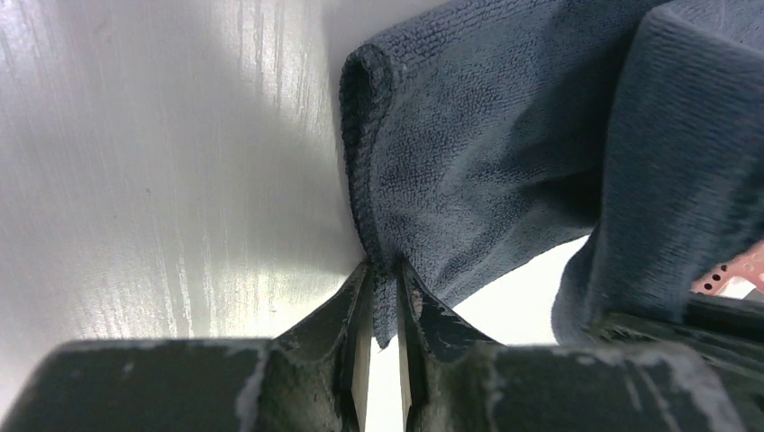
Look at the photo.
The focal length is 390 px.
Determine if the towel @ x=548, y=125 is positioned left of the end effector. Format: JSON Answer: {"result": false}
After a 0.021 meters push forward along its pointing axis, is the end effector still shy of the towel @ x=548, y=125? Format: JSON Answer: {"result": true}
